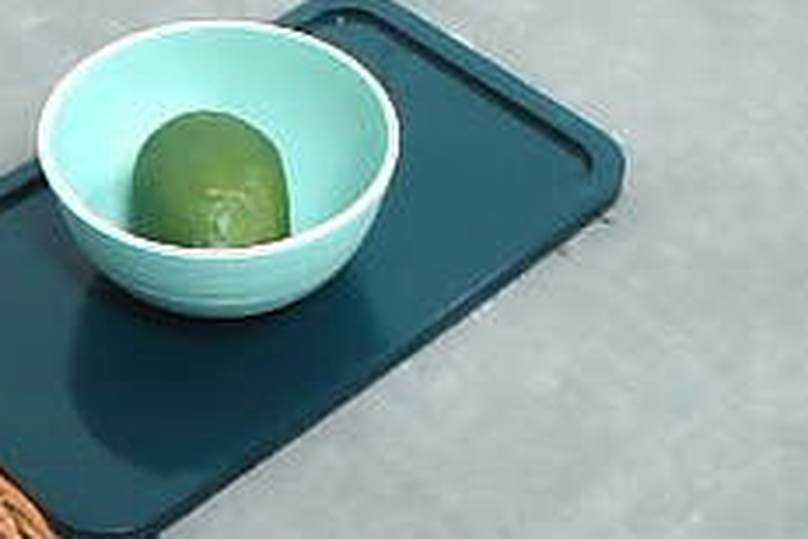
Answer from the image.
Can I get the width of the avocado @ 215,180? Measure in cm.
From the image, the width of the avocado @ 215,180 is estimated at 5.0 cm.
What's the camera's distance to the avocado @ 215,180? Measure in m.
The avocado @ 215,180 has a depth from the camera of 0.514 m.
